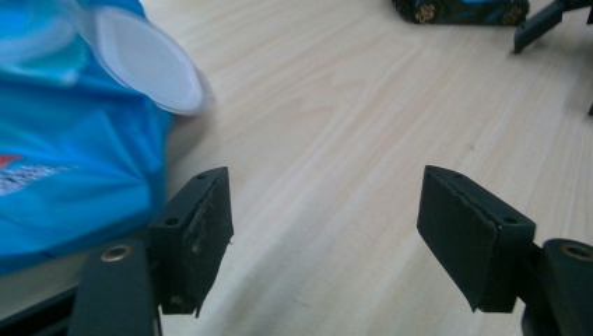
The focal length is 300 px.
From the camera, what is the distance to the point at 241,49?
0.237 metres

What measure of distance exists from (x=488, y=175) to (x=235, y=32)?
21.5 centimetres

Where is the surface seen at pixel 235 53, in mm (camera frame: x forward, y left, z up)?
(233, 47, 88)

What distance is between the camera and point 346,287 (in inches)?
5.61

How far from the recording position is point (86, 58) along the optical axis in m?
0.132

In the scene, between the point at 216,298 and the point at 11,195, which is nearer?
the point at 11,195

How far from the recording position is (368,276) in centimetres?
14.7

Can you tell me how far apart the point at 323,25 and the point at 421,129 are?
0.133 m

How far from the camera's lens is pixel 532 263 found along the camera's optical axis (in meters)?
0.067

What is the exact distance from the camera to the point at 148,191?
0.132m

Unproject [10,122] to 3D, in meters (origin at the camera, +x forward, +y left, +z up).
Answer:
(0.112, 0.106, 0.017)

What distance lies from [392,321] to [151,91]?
16.0 centimetres

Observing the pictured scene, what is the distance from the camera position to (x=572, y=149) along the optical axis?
0.684ft

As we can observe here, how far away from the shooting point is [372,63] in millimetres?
243

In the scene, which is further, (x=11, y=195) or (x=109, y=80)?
(x=109, y=80)

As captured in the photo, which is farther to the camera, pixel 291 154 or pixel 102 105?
pixel 291 154

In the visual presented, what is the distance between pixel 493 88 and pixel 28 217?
0.296m
